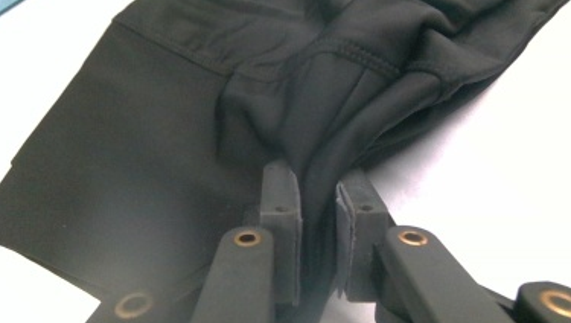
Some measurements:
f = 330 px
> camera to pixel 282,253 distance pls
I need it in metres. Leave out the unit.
0.078
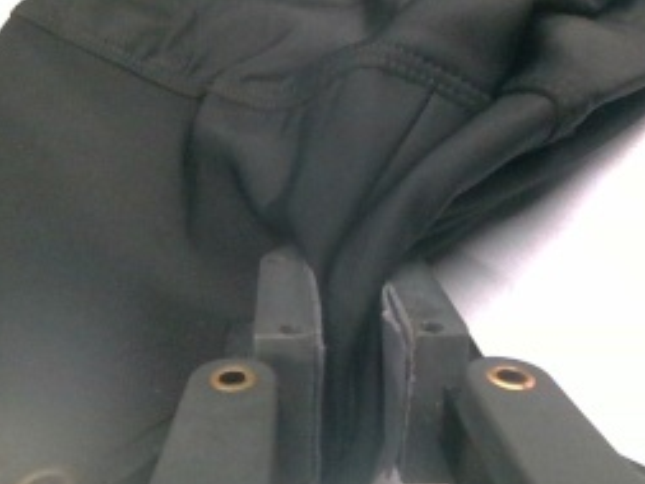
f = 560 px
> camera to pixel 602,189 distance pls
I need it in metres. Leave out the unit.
0.129
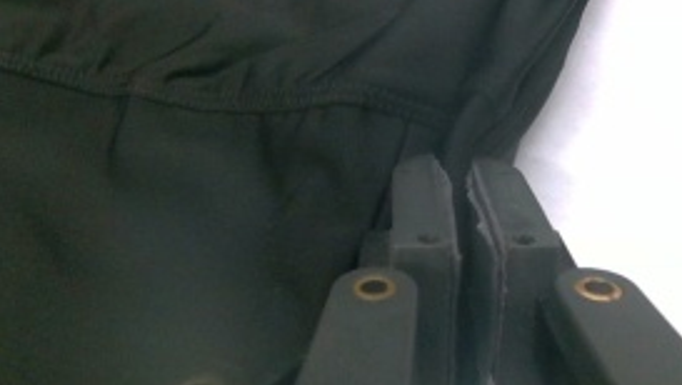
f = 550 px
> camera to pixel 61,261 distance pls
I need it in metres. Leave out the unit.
0.158
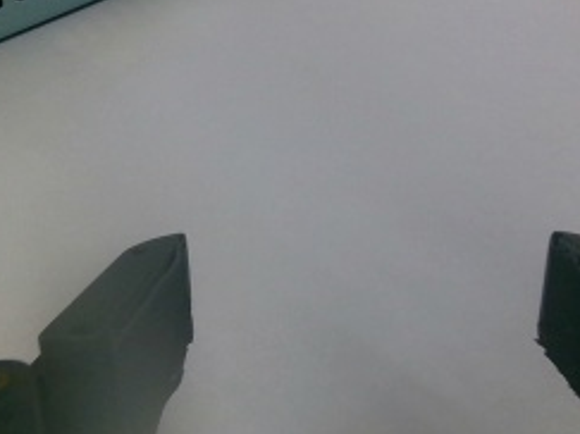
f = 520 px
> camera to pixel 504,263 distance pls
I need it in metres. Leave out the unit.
0.181
